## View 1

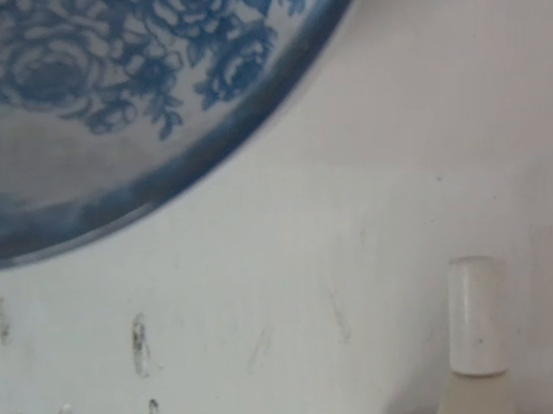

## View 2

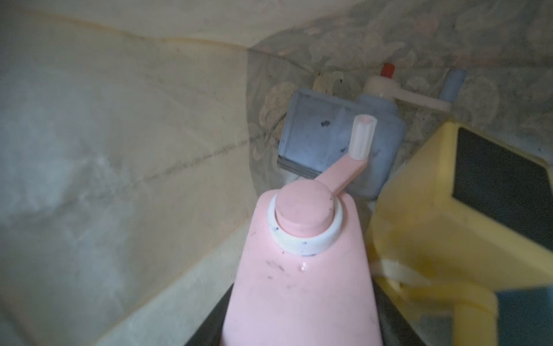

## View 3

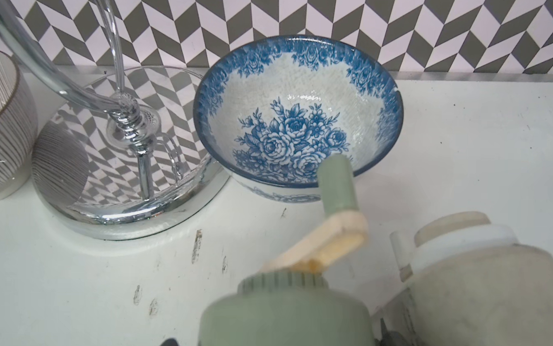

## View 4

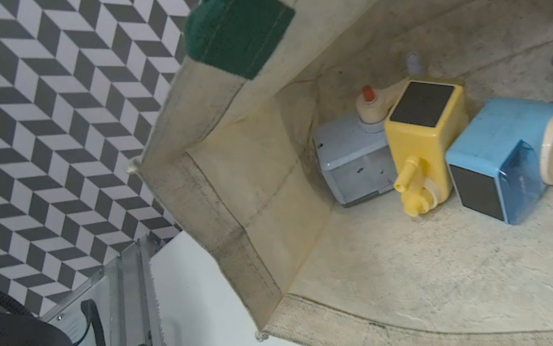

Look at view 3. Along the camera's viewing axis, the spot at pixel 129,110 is 7.1 in out.
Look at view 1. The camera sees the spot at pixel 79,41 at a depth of 4.4 in.
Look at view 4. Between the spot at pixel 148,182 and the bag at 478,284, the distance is 8.0 in.
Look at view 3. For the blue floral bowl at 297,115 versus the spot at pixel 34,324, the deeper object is the blue floral bowl at 297,115.
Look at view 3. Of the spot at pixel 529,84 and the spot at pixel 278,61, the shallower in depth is the spot at pixel 278,61.
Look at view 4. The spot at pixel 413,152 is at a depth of 9.8 in.
